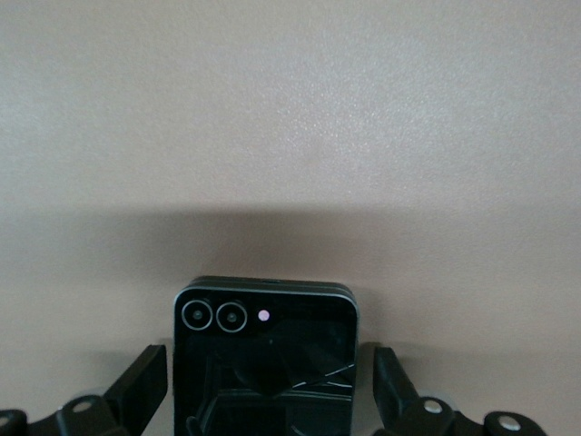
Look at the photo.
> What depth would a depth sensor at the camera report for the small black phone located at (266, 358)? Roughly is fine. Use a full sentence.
Seen from the camera, the small black phone located at (266, 358) lies at a depth of 13 centimetres.
